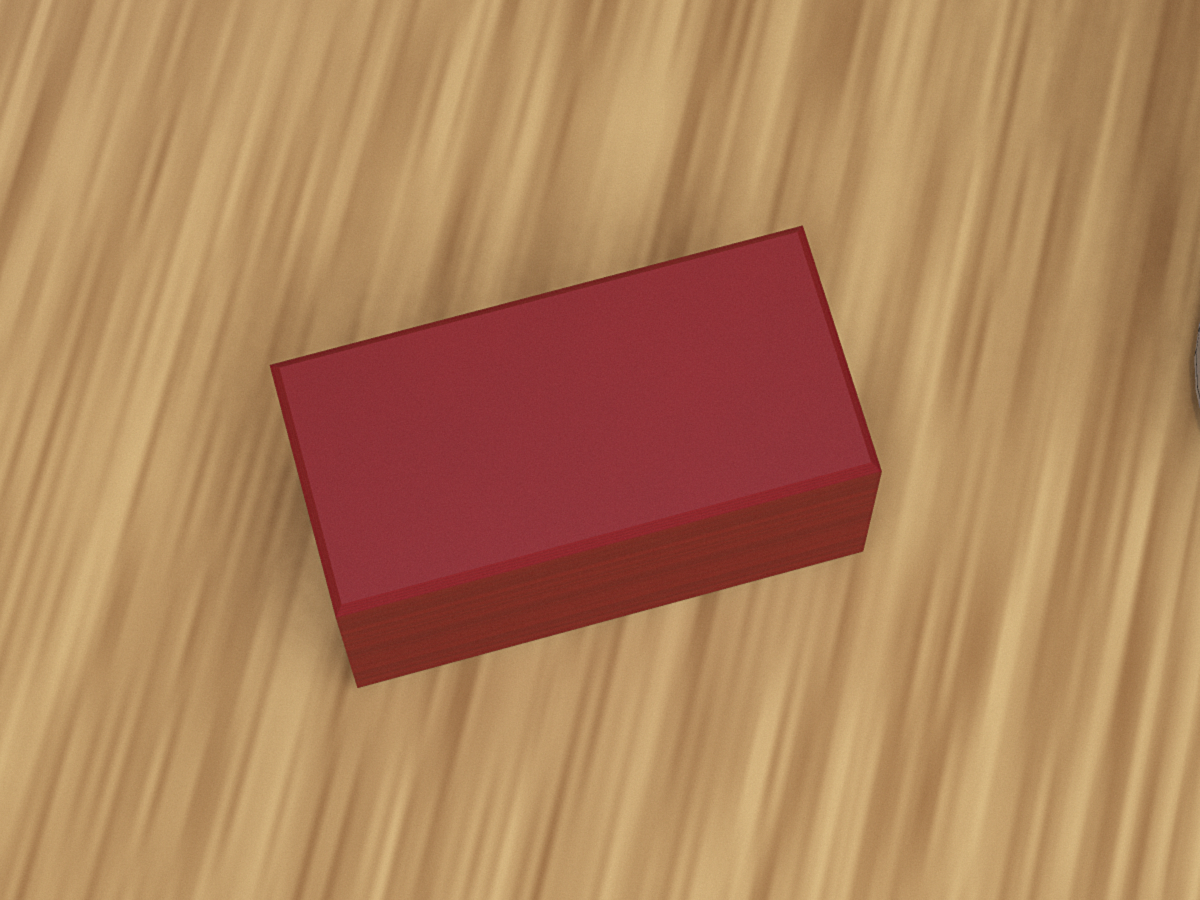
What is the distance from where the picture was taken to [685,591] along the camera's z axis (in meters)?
0.49

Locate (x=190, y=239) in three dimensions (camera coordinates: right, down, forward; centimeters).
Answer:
(-6.4, -3.3, 51.7)

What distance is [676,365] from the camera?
0.47 metres

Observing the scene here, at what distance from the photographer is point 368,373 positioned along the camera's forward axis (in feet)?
1.53

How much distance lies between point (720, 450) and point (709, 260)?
2.9cm

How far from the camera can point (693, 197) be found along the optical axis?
0.52 meters

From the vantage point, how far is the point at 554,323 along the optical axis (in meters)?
0.47

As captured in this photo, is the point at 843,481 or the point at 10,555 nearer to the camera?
the point at 843,481

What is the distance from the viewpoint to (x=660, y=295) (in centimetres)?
46.9

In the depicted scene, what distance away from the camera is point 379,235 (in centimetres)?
51.7

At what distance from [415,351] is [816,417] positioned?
0.06 meters

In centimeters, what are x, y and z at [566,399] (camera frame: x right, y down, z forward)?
(-0.5, -0.7, 46.4)

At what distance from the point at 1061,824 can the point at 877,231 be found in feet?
0.32

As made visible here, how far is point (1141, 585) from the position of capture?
19.59 inches

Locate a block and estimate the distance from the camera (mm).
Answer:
[580,455], 461 mm

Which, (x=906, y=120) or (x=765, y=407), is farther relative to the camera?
(x=906, y=120)
